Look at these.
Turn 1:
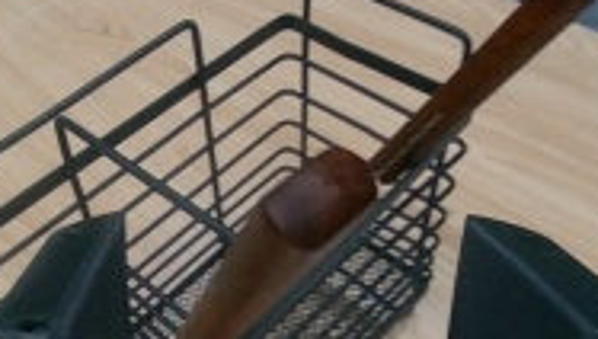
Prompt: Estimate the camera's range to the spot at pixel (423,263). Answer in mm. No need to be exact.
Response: 288 millimeters

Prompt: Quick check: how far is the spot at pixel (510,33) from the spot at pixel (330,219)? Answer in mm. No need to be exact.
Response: 82 millimeters

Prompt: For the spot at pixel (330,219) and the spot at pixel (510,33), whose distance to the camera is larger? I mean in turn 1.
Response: the spot at pixel (510,33)

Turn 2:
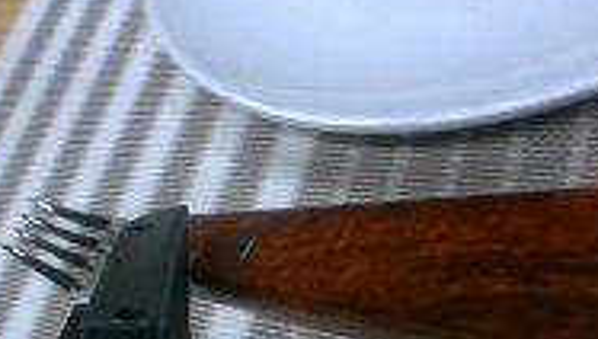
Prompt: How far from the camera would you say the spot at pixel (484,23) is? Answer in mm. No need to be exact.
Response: 180 millimeters

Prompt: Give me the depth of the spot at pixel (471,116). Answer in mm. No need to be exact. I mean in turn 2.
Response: 150 millimeters

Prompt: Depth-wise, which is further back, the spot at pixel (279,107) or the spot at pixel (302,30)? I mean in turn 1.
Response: the spot at pixel (279,107)

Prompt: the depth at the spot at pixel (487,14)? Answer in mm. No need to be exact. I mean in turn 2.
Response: 183 millimeters

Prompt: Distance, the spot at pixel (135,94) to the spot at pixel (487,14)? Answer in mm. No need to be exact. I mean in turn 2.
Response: 109 millimeters

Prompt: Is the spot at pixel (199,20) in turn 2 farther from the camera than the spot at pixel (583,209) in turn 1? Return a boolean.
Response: false

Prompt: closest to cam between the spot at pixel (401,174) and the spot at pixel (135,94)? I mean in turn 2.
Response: the spot at pixel (401,174)

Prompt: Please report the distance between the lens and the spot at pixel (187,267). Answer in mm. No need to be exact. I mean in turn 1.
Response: 326 millimeters

